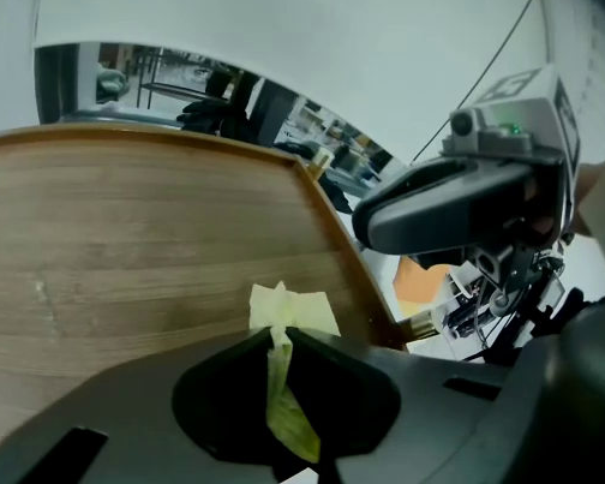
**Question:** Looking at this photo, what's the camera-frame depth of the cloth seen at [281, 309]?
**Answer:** I'd estimate 5 inches.

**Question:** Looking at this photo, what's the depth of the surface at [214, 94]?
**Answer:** I'd estimate 43 inches.

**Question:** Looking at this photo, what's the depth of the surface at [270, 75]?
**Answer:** I'd estimate 17 inches.

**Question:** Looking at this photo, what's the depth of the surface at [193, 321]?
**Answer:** I'd estimate 4 inches.

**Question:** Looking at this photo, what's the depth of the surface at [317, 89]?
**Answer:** I'd estimate 21 inches.

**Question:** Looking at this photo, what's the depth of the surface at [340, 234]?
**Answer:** I'd estimate 8 inches.

